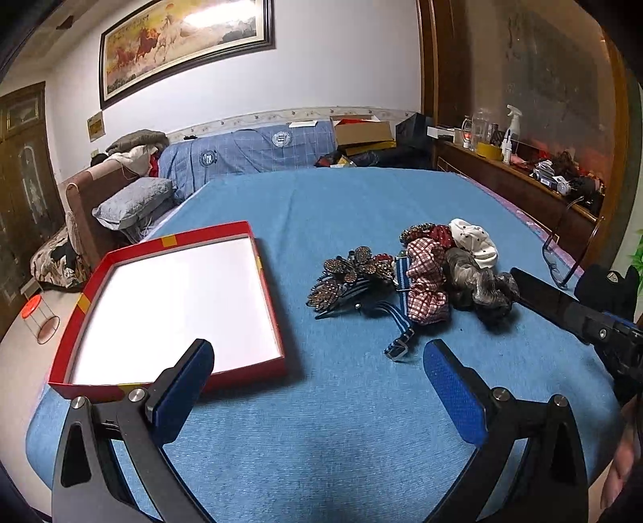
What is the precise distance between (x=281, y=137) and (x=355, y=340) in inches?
67.05

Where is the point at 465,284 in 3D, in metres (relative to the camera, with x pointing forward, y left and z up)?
(0.216, -0.146, -0.015)

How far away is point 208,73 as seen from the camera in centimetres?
139.7

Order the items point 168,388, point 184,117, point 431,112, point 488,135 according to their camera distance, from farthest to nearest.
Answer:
point 184,117
point 431,112
point 488,135
point 168,388

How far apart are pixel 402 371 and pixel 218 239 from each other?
32.6cm

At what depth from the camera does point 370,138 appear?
1.31m

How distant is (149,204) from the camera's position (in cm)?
136.4

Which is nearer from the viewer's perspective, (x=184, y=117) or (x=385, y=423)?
(x=385, y=423)

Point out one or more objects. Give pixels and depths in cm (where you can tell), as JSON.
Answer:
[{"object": "framed horse painting", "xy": [185, 44]}, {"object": "blue blanket", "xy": [362, 402], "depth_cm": 17.4}, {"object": "pillow", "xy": [132, 203], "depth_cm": 122.6}]

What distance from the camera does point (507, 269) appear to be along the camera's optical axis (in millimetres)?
301

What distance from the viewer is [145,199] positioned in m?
1.32

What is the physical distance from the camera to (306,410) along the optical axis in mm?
170

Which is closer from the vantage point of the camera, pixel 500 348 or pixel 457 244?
pixel 500 348

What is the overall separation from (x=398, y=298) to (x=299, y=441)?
0.598 ft

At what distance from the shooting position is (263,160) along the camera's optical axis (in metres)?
1.59

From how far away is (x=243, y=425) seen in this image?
0.518ft

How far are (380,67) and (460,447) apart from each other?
2.17m

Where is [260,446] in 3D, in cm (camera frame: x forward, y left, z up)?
(14.3, 4.3, -13.0)
